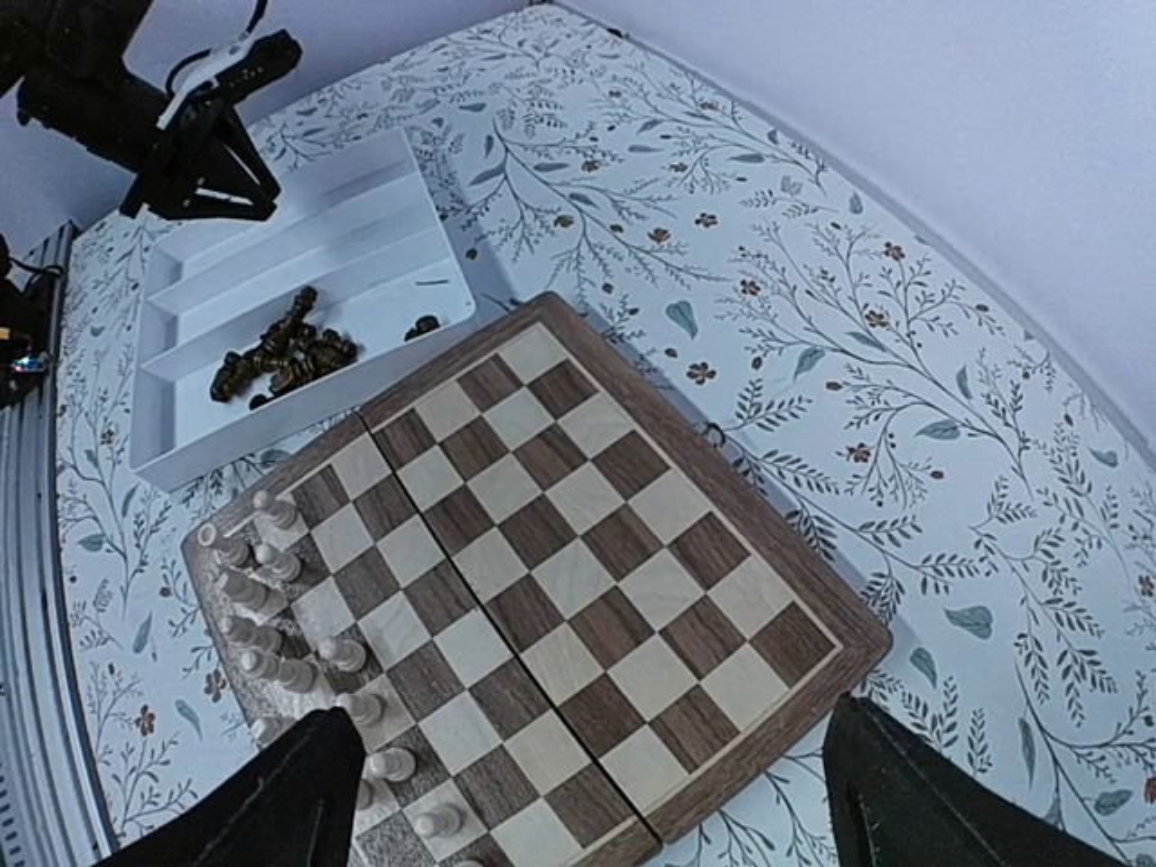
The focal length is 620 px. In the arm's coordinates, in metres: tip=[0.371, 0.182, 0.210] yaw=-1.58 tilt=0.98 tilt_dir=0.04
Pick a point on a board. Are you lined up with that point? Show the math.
Board: pixel (676, 633)
Where the gripper would land, going straight down: (621, 753)
Gap right in the picture ≈ 0.028 m
Gap up in the picture ≈ 0.054 m
Picture right, in the arm's axes = (cos(yaw), sin(yaw)) = (cos(-1.58), sin(-1.58)) = (-0.009, -1.000)
Picture up, in the arm's axes = (-sin(yaw), cos(yaw)) = (1.000, -0.009)
Move = gap right × picture right + gap up × picture up = 0.028 × (-0.009, -1.000) + 0.054 × (1.000, -0.009) = (0.054, -0.028) m
New position = tip + move = (0.371, 0.182) + (0.054, -0.028) = (0.425, 0.154) m
Distance to move = √(0.054² + (-0.028)²) = 0.061 m
Lined up (within 0.02 m)? 0.061 ≥ 0.02, so no
